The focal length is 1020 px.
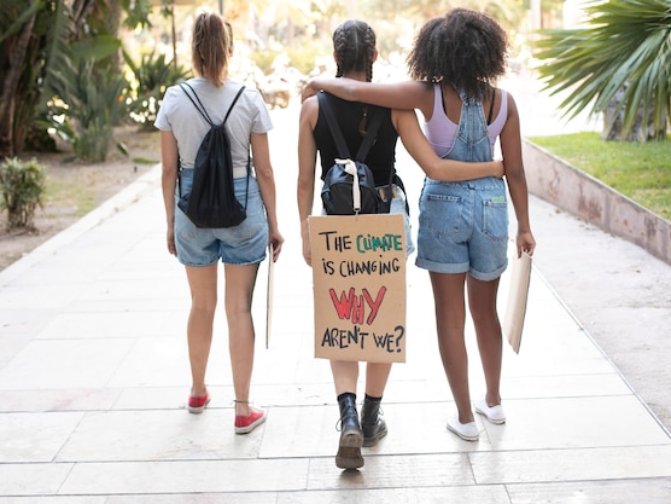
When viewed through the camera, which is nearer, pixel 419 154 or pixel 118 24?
pixel 419 154

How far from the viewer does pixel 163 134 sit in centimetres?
433

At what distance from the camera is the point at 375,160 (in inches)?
157

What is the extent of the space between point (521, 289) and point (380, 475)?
989mm

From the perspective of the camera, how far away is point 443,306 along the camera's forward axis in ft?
13.9

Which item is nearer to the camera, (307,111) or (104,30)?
(307,111)

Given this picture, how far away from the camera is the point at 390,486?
3964 mm

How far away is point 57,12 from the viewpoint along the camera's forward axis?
14752 mm

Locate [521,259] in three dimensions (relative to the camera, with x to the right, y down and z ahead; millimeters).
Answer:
(787, 31, 4315)

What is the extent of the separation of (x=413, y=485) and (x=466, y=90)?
1.55 m

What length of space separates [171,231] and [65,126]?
1173 centimetres

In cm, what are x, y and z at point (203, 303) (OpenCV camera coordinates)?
(-59, 23, 459)

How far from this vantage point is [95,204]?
38.1ft

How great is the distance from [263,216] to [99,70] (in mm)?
13553

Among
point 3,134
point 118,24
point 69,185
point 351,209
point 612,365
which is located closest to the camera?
point 351,209

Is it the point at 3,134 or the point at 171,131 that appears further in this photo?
the point at 3,134

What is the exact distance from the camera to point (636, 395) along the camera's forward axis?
4.86m

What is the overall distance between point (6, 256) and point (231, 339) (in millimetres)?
5026

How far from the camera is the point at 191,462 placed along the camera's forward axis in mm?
4267

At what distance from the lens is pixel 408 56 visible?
4109 millimetres

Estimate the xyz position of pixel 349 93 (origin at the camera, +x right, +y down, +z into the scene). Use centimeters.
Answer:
(5, -59, 384)

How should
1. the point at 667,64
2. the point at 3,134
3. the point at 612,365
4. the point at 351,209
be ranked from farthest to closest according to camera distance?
the point at 3,134 → the point at 667,64 → the point at 612,365 → the point at 351,209

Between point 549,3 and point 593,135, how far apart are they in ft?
123
